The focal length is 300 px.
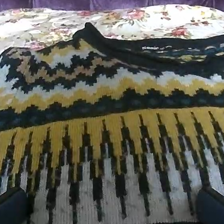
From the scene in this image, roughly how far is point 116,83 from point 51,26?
0.164m

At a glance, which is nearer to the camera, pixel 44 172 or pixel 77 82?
pixel 44 172

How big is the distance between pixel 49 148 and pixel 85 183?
3.4 centimetres

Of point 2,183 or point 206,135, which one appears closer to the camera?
point 2,183

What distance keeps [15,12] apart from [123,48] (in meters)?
0.196

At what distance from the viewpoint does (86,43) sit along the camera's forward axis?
267 millimetres

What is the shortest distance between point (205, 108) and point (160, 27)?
0.173m

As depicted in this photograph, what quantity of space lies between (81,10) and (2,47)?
0.176 metres

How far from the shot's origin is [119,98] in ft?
0.657

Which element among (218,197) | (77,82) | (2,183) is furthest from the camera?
(77,82)

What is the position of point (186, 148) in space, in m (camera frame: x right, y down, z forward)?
(0.042, 0.020, 0.160)

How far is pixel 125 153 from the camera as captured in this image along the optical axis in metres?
0.158

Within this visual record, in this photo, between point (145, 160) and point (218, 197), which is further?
point (145, 160)

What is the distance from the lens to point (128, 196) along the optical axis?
134 mm

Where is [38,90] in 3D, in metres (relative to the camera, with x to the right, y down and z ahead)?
(-0.053, -0.016, 0.211)

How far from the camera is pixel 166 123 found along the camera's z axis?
17.8 cm

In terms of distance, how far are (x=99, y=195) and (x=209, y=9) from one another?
0.324 metres

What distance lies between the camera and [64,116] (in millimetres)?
186

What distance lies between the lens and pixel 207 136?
0.549ft

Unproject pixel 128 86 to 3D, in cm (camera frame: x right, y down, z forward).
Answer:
(1.2, -1.8, 20.8)

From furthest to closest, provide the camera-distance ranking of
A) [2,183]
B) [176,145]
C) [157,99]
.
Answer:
[157,99]
[176,145]
[2,183]

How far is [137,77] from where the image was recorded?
8.51 inches

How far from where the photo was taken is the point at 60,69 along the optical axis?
9.43 inches
